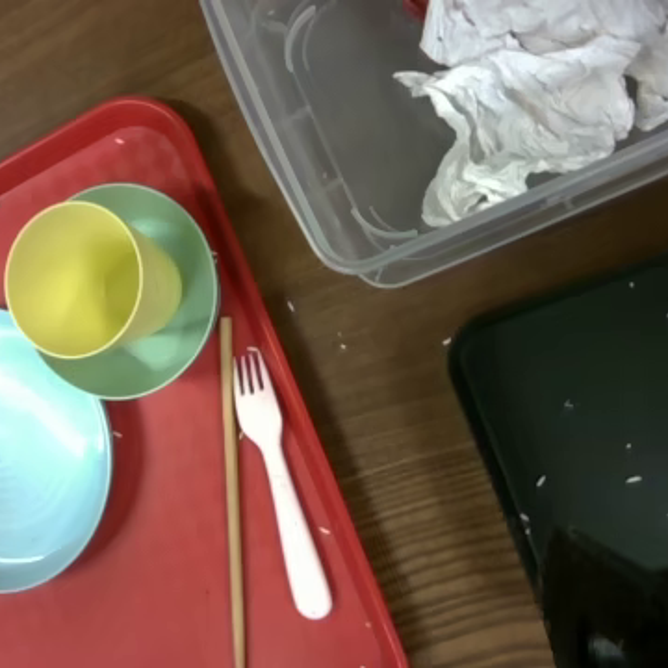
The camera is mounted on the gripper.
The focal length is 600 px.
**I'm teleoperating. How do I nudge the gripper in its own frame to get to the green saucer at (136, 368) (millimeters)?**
Shift 65 millimeters to the left, 89 millimeters down and 230 millimeters forward.

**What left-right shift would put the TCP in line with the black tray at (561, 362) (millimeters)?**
It's 166 millimeters to the right.

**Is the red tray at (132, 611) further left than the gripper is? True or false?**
true

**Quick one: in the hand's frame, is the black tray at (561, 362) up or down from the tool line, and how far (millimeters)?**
The gripper's vertical error to the black tray at (561, 362), expressed in its own frame, is 77 millimeters down.

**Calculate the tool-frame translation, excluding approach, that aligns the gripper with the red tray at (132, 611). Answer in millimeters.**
The in-plane displacement from the gripper axis to the red tray at (132, 611) amounts to 75 millimeters to the left and 250 millimeters down.

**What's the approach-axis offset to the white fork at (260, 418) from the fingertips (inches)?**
Close to 9.0 inches.

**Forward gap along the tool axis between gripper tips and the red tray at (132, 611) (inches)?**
Looks like 8.0 inches.

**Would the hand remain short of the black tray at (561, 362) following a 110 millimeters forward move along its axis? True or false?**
true

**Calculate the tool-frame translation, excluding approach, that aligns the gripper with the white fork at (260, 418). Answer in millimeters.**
Aligning the claw with the white fork at (260, 418) in the gripper's frame takes 6 millimeters to the right and 121 millimeters down.

